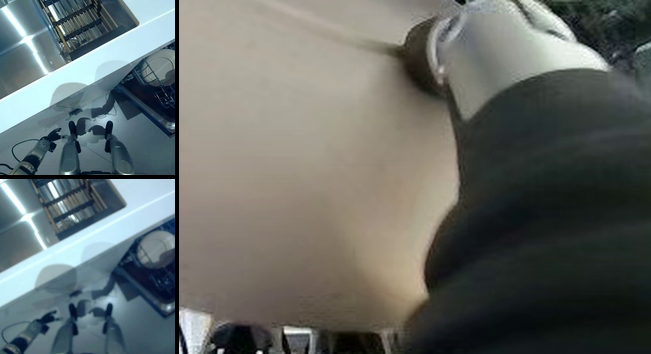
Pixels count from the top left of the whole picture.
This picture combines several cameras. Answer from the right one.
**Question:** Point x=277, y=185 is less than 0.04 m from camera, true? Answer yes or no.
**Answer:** No

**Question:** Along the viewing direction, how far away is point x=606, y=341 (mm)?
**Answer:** 50 mm

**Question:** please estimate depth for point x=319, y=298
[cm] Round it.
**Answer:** 10 cm

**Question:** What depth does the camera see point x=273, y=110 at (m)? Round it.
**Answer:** 0.09 m

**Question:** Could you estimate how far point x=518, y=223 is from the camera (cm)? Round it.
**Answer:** 6 cm

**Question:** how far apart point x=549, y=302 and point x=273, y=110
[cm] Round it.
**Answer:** 5 cm

